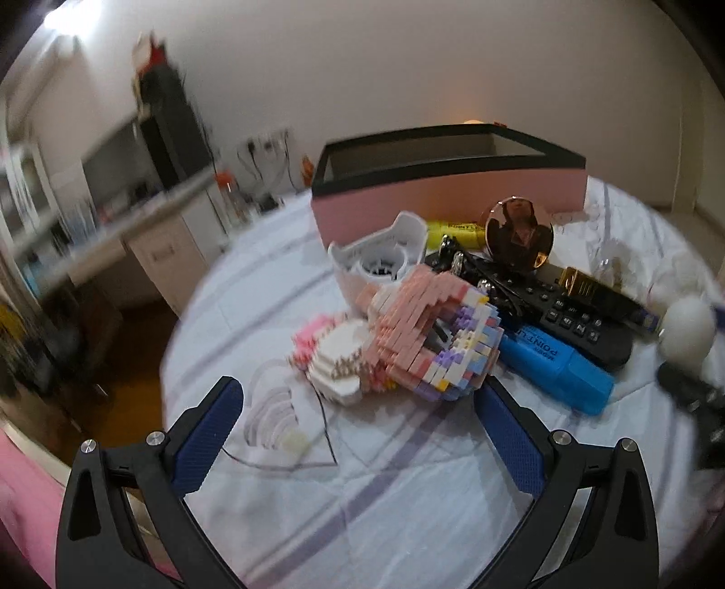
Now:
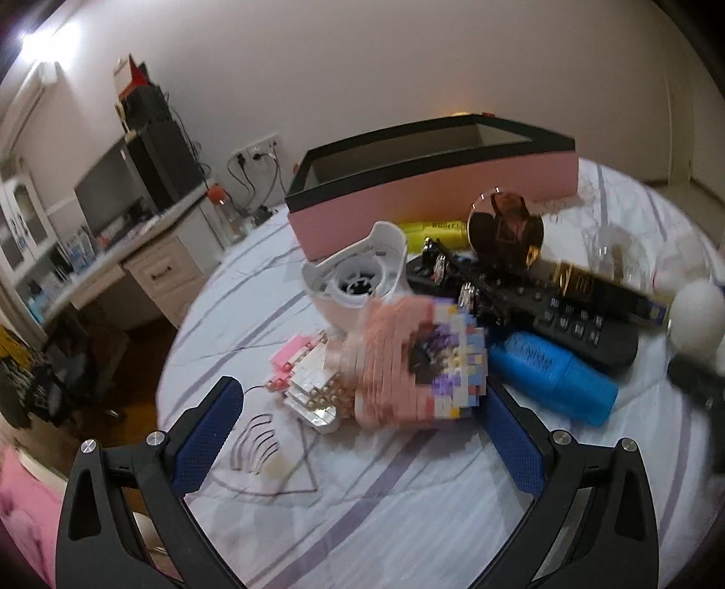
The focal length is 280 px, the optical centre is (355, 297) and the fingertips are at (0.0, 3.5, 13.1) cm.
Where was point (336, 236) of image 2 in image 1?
[356, 226]
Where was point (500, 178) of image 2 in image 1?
[513, 187]
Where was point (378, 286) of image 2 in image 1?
[400, 271]
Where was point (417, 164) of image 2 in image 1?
[436, 167]
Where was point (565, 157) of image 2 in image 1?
[575, 174]
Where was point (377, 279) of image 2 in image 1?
[397, 266]
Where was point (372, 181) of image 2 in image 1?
[392, 178]
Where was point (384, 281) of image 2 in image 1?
[405, 267]
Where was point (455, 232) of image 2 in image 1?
[469, 233]
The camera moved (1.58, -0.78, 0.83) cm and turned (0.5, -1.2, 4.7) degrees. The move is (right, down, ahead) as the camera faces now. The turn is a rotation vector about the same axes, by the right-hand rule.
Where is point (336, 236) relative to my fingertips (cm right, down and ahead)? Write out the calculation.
Match in image 1: (356, 226)
Lens distortion: small
Corrected for the turn = (356, 226) rotated by (-0.5, 1.2, -4.7) degrees = (356, 229)
Shift in x = 356 - 336 = 20 px
Pixels from centre = 356 - 355 = 1 px
Depth = (focal length * move right - pixels from centre * move ahead) / shift = (280 * 1.58 - 1 * 0.83) / 20 = (442.4 - 0.83) / 20 = 441.57 / 20 = 22.1 cm
Right of the camera = (x - centre x) * depth / focal length = (336 - 355) * 22.1 / 280 = -1.5 cm
Down from the camera = (y - centre y) * depth / focal length = (236 - 297) * 22.1 / 280 = -4.8 cm
From the fingertips = (right, down, depth) - fingertips = (-1.5, -4.8, 22.1) - (0.0, 3.5, 13.1) = (-1.5, -8.3, 9.0) cm
Between the fingers? no
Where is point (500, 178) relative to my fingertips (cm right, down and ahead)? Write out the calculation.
Match in image 1: (513, 187)
Lens distortion: too large to triangulate
Depth ~ 20.2 cm
Right of the camera ~ 12.5 cm
Down from the camera ~ -10.3 cm
From the fingertips = (right, down, depth) - fingertips = (12.5, -10.3, 20.2) - (0.0, 3.5, 13.1) = (12.5, -13.8, 7.1) cm
Between the fingers? no
